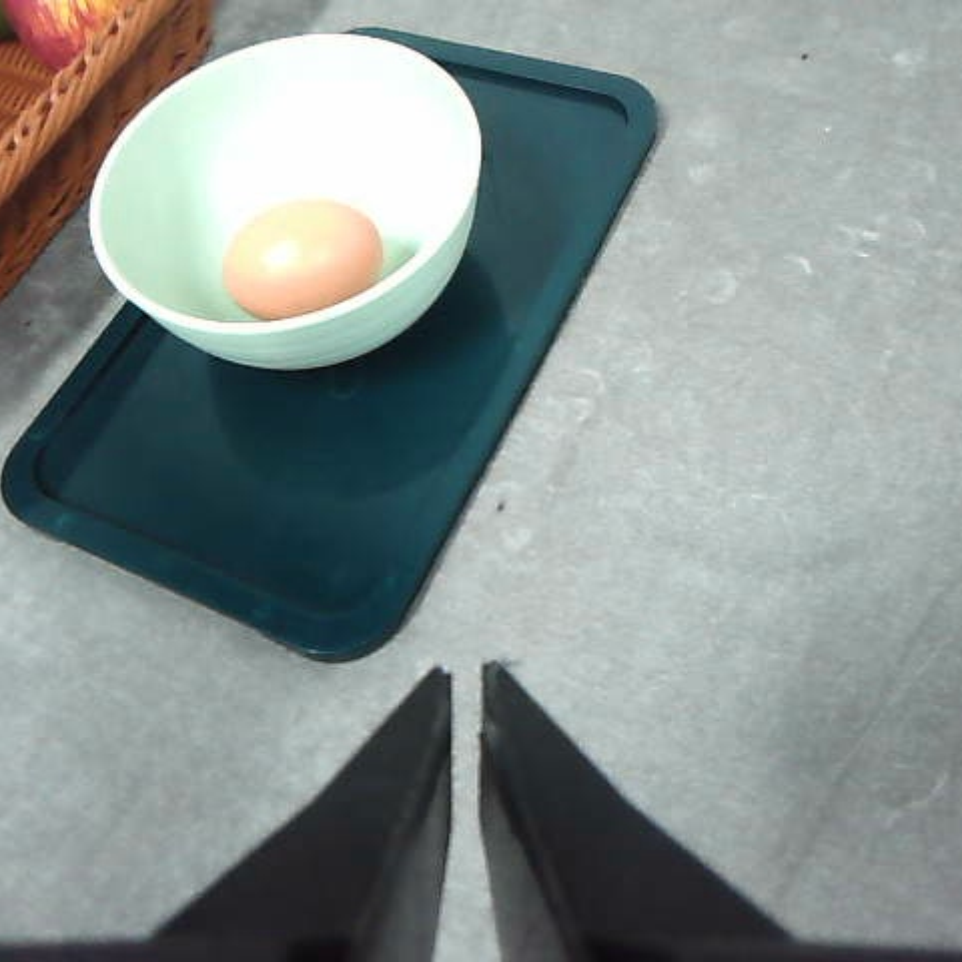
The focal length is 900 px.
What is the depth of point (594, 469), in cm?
30.7
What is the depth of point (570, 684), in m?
0.275
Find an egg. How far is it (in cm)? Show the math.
Position in the image: (307, 255)
Edge pixels: (226, 281), (378, 230)
Apparent span = √((378 - 226)² + (281 - 230)²) = 160 px
Physical span ≈ 5.8 cm
Depth = focal length × physical span / apparent span = 900 × 5.8 / 160 = 32.6 cm
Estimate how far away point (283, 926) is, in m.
0.068
